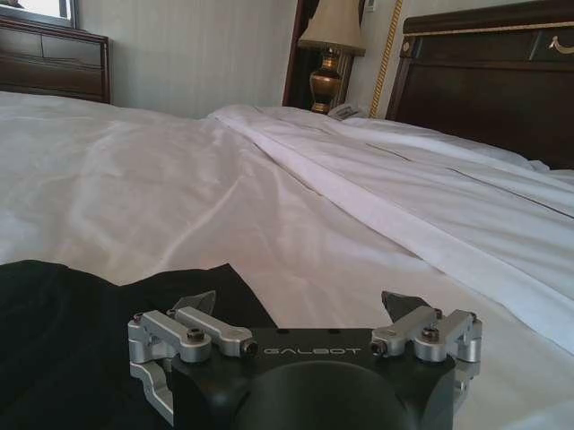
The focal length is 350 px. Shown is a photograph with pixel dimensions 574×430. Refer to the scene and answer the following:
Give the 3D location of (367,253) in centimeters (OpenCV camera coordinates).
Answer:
(11.0, 4.6, 45.9)

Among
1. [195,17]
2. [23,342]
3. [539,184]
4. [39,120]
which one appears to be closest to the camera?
[23,342]

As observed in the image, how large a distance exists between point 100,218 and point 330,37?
2.012m

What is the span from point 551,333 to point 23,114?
42.69 inches

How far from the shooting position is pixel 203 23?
9.971 feet

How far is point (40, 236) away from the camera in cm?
38.3

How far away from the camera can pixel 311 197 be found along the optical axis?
0.641 m

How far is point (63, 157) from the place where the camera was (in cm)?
61.2

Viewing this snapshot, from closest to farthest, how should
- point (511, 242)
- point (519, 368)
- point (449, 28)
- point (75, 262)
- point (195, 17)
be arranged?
point (519, 368), point (75, 262), point (511, 242), point (449, 28), point (195, 17)

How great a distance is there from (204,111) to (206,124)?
219.7cm

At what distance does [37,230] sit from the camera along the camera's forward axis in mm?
392

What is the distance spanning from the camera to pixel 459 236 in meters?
0.422

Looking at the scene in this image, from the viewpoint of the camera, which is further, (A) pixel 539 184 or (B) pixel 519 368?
(A) pixel 539 184

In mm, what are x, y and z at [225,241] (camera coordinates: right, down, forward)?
(-71, 28, 437)

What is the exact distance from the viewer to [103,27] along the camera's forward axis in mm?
2804

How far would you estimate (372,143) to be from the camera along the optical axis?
0.841 meters

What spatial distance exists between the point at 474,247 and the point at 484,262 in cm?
2.1

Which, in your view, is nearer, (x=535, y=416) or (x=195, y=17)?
(x=535, y=416)

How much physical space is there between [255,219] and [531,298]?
0.341 m

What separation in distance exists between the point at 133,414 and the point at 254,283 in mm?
172

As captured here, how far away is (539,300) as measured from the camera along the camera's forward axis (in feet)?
1.096

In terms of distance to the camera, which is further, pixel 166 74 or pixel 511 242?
pixel 166 74

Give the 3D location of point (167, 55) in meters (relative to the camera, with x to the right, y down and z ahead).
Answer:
(-1.006, -1.426, 3.038)
